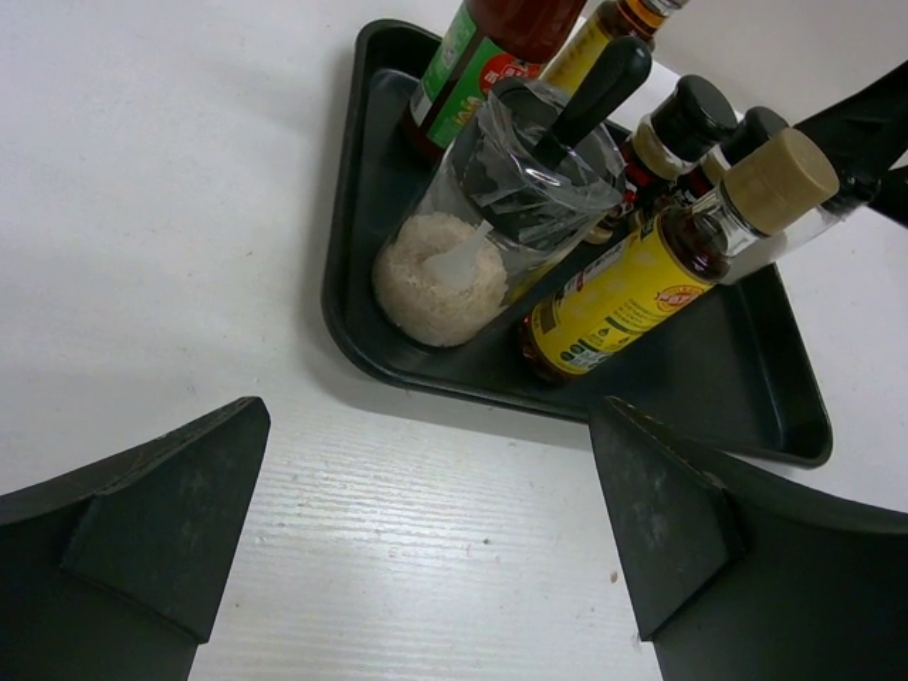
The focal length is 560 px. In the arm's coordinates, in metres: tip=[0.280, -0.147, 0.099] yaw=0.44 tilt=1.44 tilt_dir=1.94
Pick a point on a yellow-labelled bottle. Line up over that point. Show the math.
Yellow-labelled bottle: pixel (673, 258)
Going straight down, the gripper lands at: (325, 491)
Offset right in the image: about 0.096 m
Offset up in the image: about 0.077 m
Image right, in the arm's axes = (cos(yaw), sin(yaw)) = (cos(0.44), sin(0.44)) = (0.905, 0.426)
Image up, in the arm's axes = (-sin(yaw), cos(yaw)) = (-0.426, 0.905)
Move = offset right * image right + offset up * image up = 0.096 * (0.905, 0.426) + 0.077 * (-0.426, 0.905) = (0.054, 0.111) m
Target = tip + move = (0.280, -0.147) + (0.054, 0.111) = (0.334, -0.036) m
Distance to move = sqrt(0.054^2 + 0.111^2) = 0.123 m
Lined up to begin with (within 0.02 m)? 0.123 >= 0.02, so no
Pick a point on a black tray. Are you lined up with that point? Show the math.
Black tray: pixel (724, 375)
Going straight down, the gripper lands at: (325, 491)
Offset right in the image: about 0.260 m
Offset up in the image: about 0.113 m
Image right, in the arm's axes = (cos(yaw), sin(yaw)) = (cos(0.44), sin(0.44)) = (0.905, 0.426)
Image up, in the arm's axes = (-sin(yaw), cos(yaw)) = (-0.426, 0.905)
Move = offset right * image right + offset up * image up = 0.260 * (0.905, 0.426) + 0.113 * (-0.426, 0.905) = (0.187, 0.213) m
Target = tip + move = (0.280, -0.147) + (0.187, 0.213) = (0.467, 0.066) m
Distance to move = sqrt(0.187^2 + 0.213^2) = 0.283 m
Lined up (within 0.02 m)? 0.283 >= 0.02, so no
